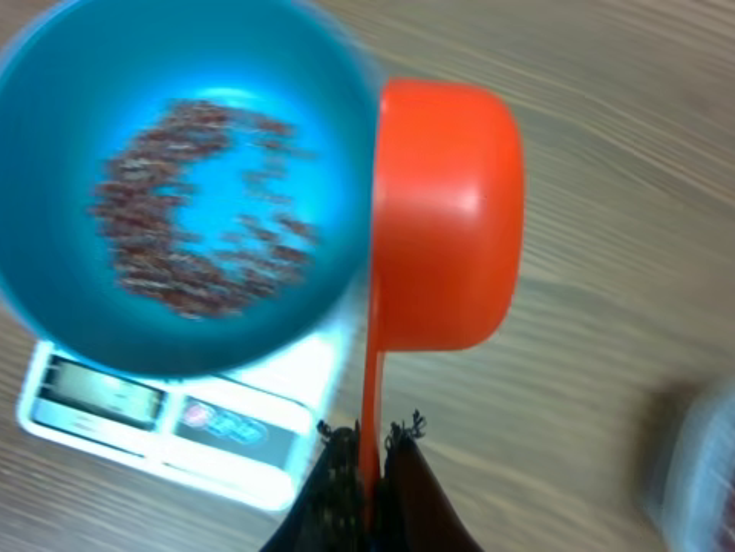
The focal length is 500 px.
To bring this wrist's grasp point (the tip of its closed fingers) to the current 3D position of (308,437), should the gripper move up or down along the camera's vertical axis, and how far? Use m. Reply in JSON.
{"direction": "down", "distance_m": 0.053}

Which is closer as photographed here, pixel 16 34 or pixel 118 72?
pixel 118 72

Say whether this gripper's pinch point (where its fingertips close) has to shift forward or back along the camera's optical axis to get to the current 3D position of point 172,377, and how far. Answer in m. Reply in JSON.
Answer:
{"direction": "forward", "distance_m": 0.094}

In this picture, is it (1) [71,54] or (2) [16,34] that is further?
(2) [16,34]

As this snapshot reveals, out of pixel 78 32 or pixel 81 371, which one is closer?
pixel 78 32

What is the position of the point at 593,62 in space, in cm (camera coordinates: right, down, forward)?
(15.0, -14.1, 32.1)

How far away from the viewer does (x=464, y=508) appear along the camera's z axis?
29.0 cm

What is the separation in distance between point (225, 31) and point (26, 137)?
9.5cm

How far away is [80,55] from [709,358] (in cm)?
38.1

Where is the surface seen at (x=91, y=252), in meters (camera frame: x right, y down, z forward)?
(-0.130, -0.011, 0.238)

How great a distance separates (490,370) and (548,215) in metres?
0.104

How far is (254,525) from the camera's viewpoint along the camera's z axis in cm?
28.4

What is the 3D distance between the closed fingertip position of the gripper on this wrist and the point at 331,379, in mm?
181

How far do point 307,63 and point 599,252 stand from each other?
21.0cm

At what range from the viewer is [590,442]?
0.298 meters

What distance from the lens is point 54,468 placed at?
28.1cm

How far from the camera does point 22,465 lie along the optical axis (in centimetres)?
28.0

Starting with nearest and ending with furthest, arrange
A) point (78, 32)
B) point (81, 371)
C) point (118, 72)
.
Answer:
point (78, 32)
point (118, 72)
point (81, 371)

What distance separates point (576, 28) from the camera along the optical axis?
1.059ft

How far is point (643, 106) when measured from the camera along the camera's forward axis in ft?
1.051

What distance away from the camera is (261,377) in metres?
0.269

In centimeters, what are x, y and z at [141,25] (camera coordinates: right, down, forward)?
(-9.7, -10.8, 21.6)

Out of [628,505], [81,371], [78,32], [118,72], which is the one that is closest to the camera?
[78,32]

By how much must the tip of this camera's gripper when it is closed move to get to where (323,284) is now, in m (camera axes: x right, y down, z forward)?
(-0.024, -0.030, 0.147)

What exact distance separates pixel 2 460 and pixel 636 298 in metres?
0.383

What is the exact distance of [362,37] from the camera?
1.030 feet

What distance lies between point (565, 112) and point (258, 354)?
25.0 cm
